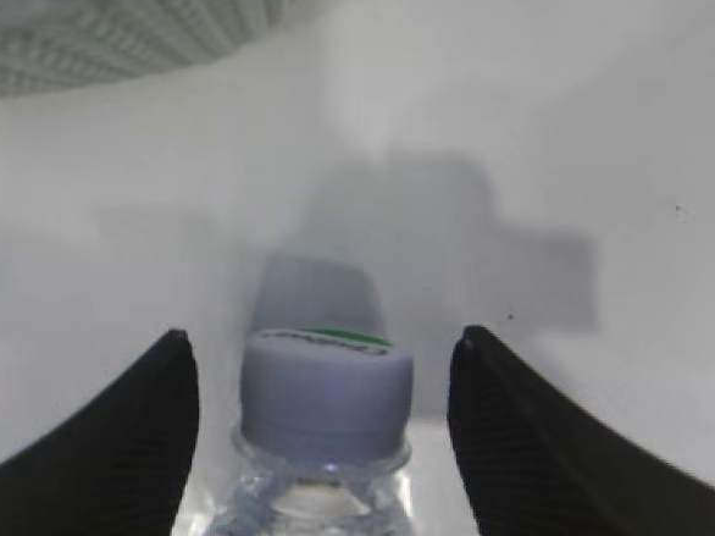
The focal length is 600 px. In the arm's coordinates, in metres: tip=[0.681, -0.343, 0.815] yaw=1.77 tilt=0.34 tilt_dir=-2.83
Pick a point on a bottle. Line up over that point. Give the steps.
Bottle: at (320, 443)
Where the gripper would land: (320, 345)
Gap right in the image ≈ 0.000 m
Gap up in the image ≈ -0.009 m
Image right, in the arm's axes = (cos(yaw), sin(yaw)) = (cos(1.77), sin(1.77)) = (-0.198, 0.980)
Image up, in the arm's axes = (-sin(yaw), cos(yaw)) = (-0.980, -0.198)
Move = gap right × image right + gap up × image up = 0.000 × (-0.198, 0.980) + (-0.009) × (-0.980, -0.198) = (0.009, 0.002) m
Goal = tip + move = (0.681, -0.343) + (0.009, 0.002) = (0.690, -0.341) m
Length of the move = √(0.009² + 0.002²) = 0.009 m
Already lined up (within 0.02 m)? 0.009 < 0.02, so yes
